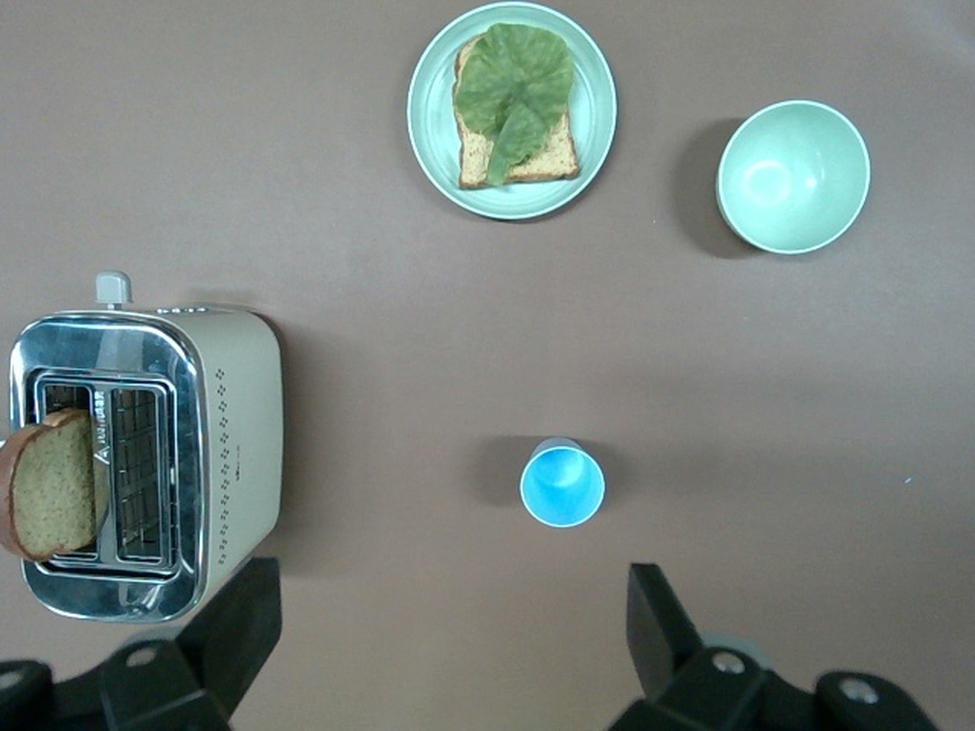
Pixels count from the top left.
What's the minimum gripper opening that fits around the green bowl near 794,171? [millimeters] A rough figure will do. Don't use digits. one hundred thirty-two millimetres
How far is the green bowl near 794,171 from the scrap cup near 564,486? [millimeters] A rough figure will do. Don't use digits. three hundred eighty-three millimetres
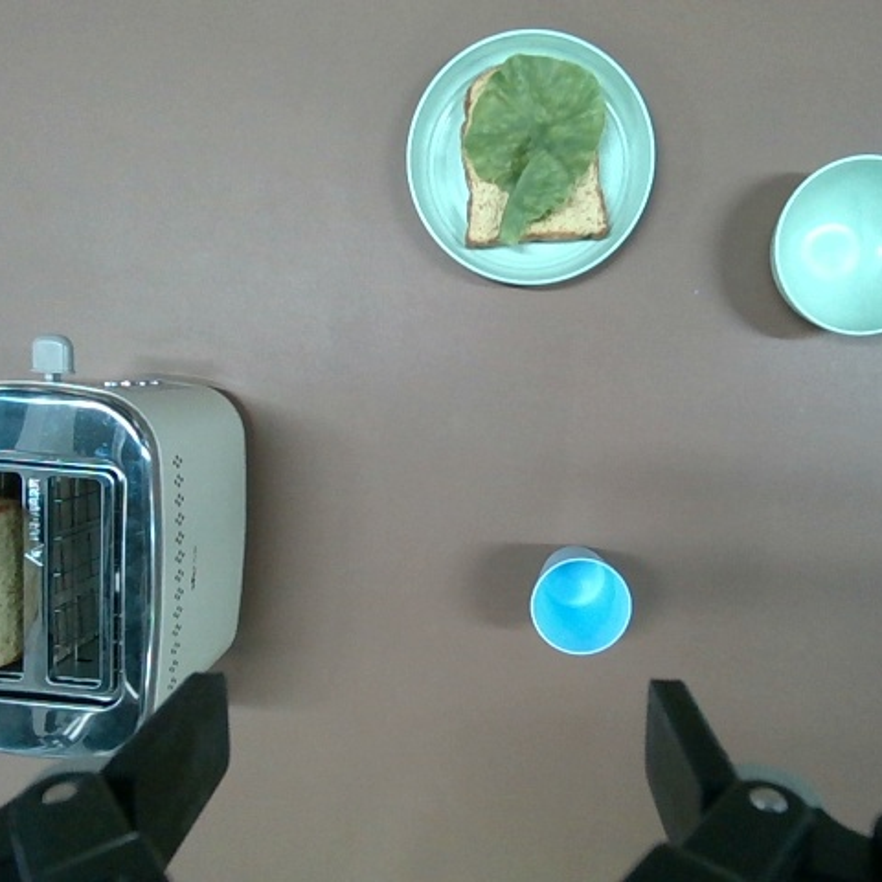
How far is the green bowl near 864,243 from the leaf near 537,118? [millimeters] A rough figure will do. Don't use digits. two hundred eighty-six millimetres
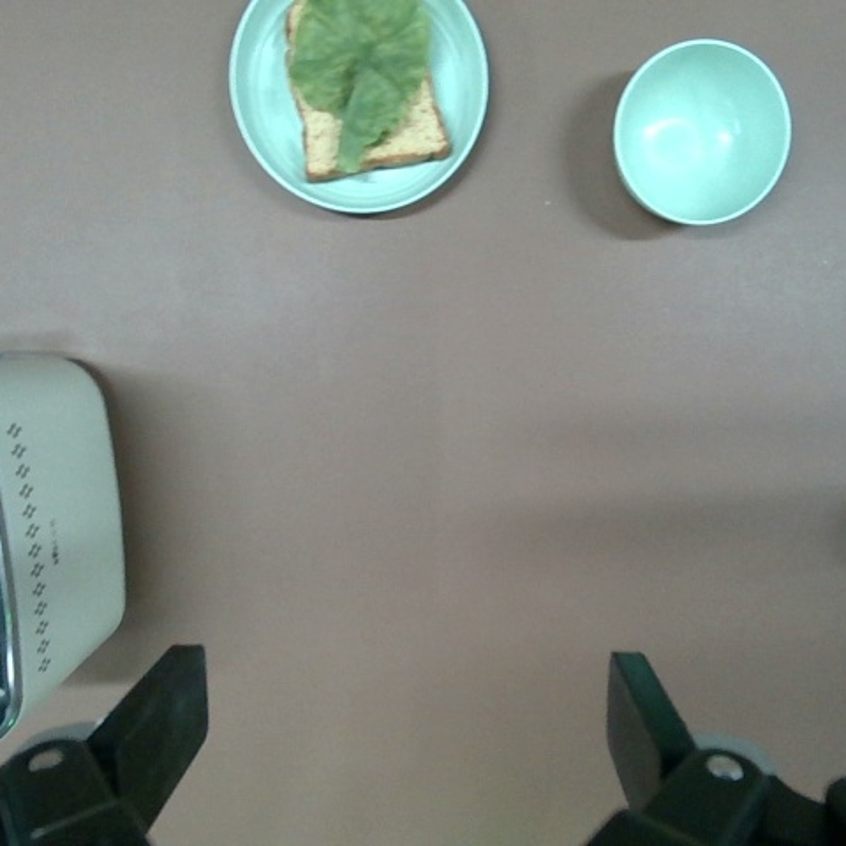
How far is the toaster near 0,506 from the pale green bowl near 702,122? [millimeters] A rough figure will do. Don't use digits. five hundred eighty millimetres
